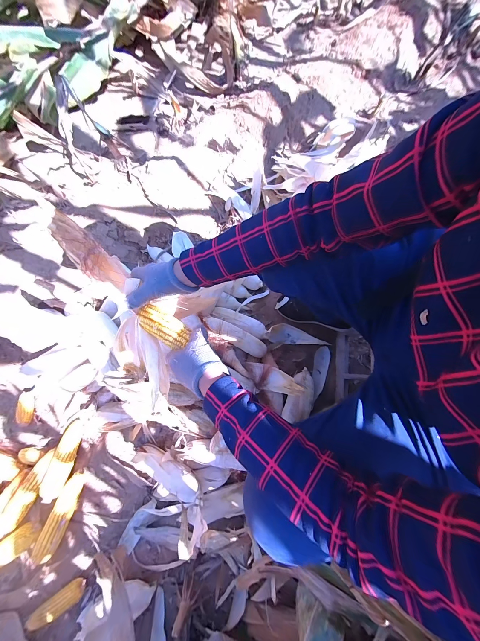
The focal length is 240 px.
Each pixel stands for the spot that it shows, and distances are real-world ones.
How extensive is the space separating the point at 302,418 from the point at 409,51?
5.083 ft

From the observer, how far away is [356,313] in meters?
0.39

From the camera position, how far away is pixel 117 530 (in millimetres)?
633

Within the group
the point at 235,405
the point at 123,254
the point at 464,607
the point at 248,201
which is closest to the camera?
the point at 464,607

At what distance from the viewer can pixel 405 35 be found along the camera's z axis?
0.98 m

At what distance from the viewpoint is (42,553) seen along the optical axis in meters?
0.58

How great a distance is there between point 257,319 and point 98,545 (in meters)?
0.73

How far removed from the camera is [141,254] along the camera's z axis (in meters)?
0.80

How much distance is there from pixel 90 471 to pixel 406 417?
777mm

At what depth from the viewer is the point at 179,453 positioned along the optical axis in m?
0.59

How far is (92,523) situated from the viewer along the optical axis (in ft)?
2.06

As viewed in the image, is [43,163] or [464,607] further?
[43,163]

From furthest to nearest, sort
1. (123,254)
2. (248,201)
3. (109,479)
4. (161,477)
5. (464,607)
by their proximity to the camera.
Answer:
(248,201), (123,254), (109,479), (161,477), (464,607)

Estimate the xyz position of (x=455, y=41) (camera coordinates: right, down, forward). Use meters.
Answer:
(0.933, -1.209, 1.028)

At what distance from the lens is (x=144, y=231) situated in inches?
30.66

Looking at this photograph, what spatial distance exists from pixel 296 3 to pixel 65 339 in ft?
5.92

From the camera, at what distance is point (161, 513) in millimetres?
598

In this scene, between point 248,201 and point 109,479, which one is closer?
point 109,479

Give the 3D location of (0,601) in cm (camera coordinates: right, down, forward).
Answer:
(-58.2, 68.3, 57.6)

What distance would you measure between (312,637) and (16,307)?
103.8cm

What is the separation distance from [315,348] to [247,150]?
75.8 cm

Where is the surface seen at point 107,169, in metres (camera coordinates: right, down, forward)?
(-0.507, -0.579, 0.907)

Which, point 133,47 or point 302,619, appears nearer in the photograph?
point 302,619
